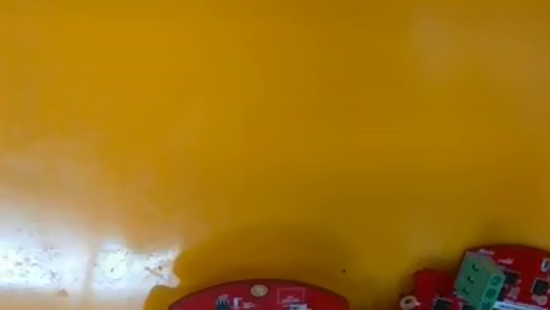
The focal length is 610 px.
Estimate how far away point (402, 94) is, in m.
0.21
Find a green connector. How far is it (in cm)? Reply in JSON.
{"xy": [477, 281], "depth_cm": 22.0}
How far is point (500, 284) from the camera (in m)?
0.22
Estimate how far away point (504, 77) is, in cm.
20.6
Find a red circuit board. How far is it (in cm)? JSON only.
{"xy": [533, 288], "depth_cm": 23.3}
